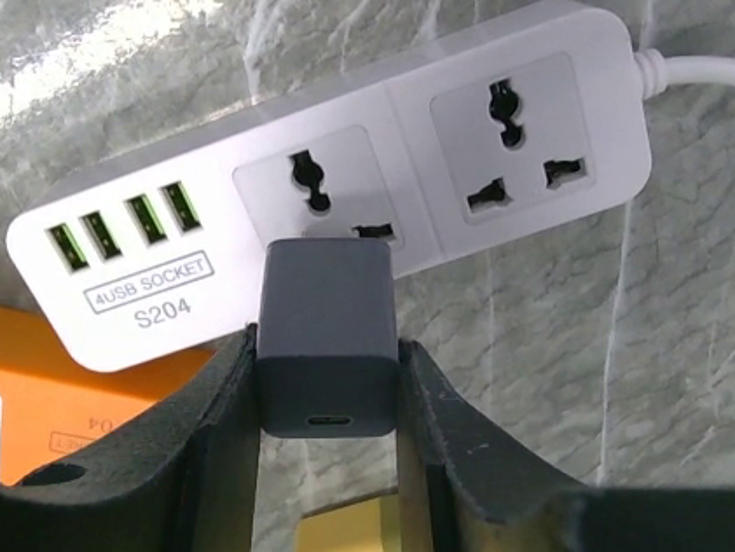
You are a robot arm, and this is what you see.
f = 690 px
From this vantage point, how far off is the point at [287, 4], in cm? 17.7 cm
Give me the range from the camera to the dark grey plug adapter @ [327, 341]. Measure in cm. 12.9 cm
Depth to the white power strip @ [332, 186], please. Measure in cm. 16.6 cm
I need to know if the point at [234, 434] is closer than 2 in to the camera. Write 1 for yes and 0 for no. 0
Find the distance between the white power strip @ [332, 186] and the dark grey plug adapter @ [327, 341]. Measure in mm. 50 mm
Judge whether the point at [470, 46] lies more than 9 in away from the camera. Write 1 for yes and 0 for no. 0
